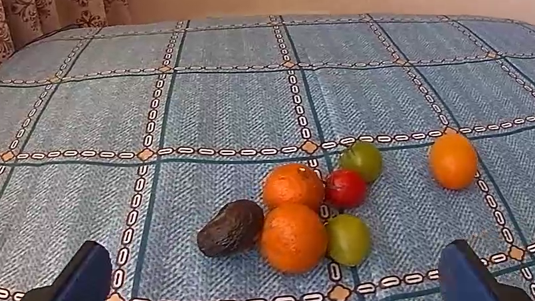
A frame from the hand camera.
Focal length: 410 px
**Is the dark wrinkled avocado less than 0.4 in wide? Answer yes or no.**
No

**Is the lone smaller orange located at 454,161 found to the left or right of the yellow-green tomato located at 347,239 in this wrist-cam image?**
Right

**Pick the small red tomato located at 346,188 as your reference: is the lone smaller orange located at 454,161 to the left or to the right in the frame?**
Right

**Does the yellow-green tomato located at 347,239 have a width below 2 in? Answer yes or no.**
Yes

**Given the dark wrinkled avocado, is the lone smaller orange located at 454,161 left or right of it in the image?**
Right

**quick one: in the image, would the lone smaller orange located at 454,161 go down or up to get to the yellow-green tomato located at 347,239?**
Down

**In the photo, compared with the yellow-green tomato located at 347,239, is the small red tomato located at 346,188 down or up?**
Up

